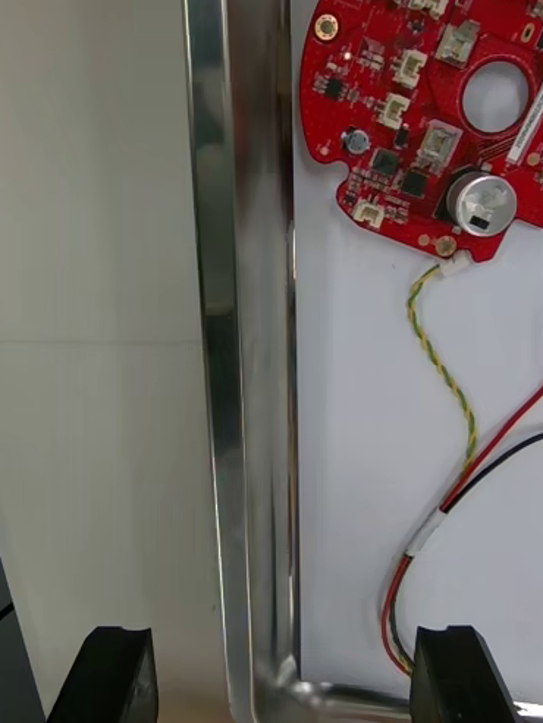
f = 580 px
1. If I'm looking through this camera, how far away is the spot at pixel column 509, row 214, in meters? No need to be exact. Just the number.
0.15
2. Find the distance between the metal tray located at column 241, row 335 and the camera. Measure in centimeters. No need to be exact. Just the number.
17
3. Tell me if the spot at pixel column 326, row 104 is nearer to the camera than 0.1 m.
no
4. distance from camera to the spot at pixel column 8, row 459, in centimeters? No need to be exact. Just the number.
25
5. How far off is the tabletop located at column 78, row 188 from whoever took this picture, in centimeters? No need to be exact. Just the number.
20
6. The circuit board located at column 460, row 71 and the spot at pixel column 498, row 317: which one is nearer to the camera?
circuit board located at column 460, row 71
